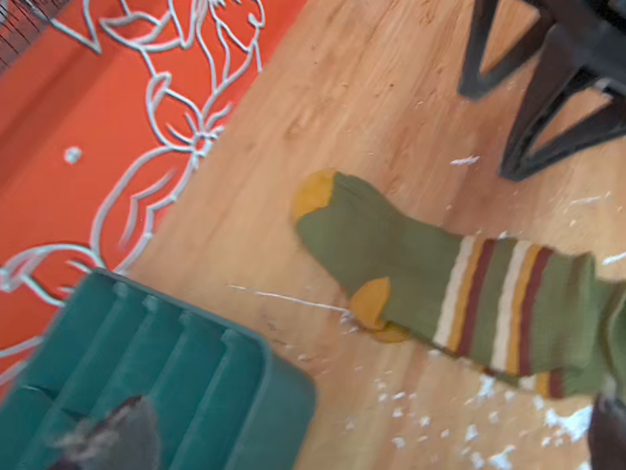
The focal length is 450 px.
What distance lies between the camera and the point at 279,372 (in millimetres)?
360

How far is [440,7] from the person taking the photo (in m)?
0.56

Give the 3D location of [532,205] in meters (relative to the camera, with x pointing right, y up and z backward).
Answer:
(0.190, 0.024, -0.373)

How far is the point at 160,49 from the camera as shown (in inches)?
25.62

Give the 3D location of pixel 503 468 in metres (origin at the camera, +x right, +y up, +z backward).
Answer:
(0.127, -0.140, -0.311)

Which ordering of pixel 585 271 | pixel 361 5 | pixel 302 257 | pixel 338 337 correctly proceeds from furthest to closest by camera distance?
pixel 361 5 → pixel 302 257 → pixel 338 337 → pixel 585 271

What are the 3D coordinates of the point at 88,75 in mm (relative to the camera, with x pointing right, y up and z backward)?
(-284, 195, -600)

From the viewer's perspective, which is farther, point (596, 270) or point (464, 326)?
point (464, 326)

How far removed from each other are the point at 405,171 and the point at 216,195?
281 millimetres

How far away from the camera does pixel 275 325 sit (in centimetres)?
47.7

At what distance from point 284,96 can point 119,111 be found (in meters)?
0.22

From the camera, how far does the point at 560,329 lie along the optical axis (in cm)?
31.1

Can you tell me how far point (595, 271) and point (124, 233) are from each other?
1.941 ft

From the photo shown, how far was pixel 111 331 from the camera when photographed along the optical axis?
50.2 cm

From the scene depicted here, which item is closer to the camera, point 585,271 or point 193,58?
point 585,271

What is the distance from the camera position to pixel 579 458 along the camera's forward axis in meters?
0.29

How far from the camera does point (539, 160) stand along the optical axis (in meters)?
0.20

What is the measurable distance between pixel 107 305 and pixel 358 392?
29.7 cm

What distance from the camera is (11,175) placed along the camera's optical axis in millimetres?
575

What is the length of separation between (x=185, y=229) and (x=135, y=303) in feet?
0.51

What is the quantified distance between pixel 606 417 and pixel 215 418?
1.133 feet

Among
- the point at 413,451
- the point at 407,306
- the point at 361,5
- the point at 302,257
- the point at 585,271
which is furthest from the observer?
the point at 361,5

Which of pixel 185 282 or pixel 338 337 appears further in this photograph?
pixel 185 282
